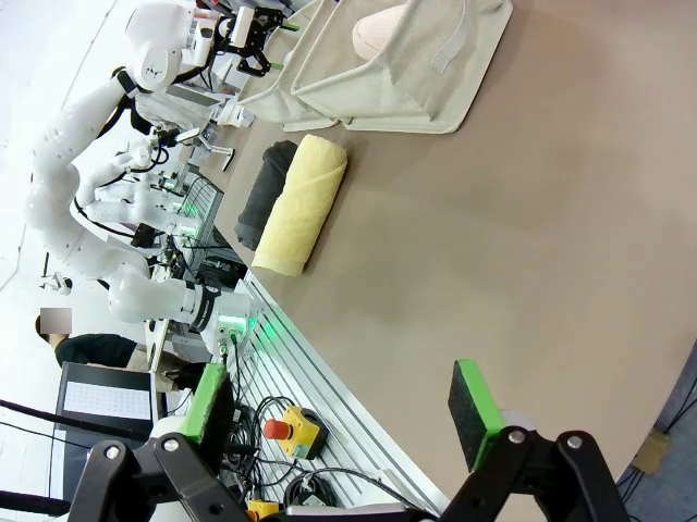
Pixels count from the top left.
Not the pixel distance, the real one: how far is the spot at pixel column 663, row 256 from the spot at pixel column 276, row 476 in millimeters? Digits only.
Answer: 811
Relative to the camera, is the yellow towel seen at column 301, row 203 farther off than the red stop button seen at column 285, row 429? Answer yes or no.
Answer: no
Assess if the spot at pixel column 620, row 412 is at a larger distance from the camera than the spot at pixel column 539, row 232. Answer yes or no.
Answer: no
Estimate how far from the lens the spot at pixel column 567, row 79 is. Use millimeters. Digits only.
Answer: 314
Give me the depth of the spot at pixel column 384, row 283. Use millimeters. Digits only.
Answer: 453
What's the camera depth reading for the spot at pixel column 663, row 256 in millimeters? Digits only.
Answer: 217
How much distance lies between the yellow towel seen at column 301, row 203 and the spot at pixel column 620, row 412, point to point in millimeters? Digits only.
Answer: 476
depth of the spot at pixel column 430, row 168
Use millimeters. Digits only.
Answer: 444
